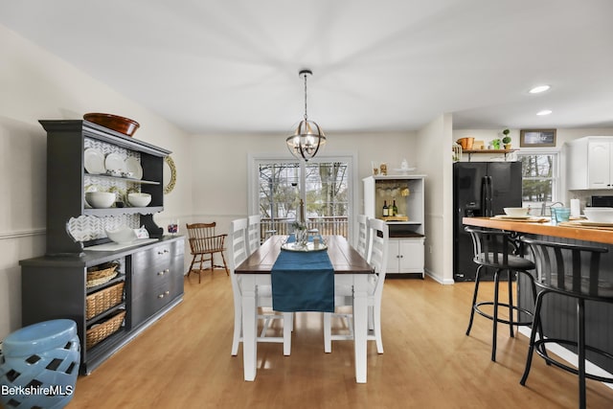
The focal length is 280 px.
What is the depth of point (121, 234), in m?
2.635
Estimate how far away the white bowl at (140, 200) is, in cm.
296.3
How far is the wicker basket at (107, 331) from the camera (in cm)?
218.4
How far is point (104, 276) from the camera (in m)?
2.186
